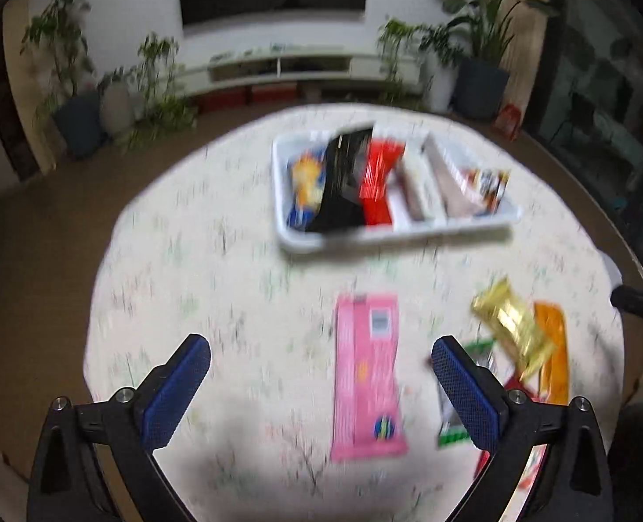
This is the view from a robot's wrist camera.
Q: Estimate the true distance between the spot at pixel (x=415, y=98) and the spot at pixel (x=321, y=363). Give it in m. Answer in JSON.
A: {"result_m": 2.19}
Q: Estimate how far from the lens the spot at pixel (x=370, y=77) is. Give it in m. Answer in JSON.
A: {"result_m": 1.56}
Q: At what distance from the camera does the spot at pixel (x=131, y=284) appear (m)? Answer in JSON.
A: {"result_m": 0.23}
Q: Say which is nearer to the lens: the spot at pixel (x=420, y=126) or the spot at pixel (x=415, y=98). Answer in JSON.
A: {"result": "spot at pixel (x=420, y=126)"}
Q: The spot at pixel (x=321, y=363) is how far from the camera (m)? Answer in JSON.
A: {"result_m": 0.19}
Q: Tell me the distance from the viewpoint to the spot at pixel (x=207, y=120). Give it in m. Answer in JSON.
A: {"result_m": 1.55}
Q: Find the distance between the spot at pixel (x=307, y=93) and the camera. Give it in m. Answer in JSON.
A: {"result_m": 1.71}
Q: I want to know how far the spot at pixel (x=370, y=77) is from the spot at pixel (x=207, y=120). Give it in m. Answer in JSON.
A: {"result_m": 1.16}
